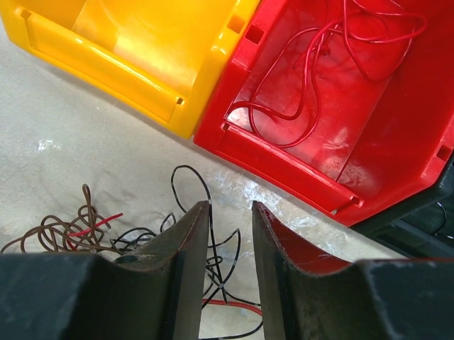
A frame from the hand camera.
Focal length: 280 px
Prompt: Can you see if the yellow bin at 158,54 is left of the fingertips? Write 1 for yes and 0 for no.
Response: 1

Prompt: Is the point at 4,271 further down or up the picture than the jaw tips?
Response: Down

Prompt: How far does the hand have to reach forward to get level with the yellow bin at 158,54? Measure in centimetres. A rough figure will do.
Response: About 11 centimetres

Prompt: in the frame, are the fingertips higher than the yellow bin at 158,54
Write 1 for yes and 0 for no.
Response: 0

